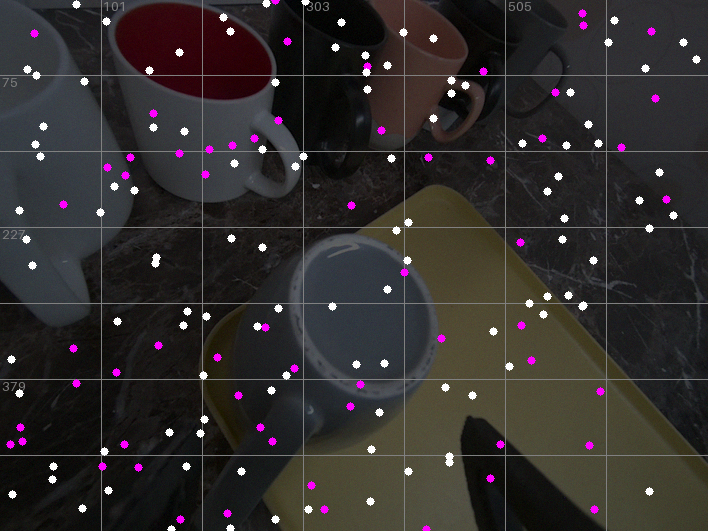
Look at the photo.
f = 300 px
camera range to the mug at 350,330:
9.3cm.
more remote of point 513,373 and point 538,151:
Point 538,151.
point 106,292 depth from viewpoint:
15.9cm.
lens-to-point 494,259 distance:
29.0cm.
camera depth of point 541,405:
23.6cm.
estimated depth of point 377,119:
27.0cm.
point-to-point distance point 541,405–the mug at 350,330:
21.7cm.
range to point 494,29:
32.5cm.
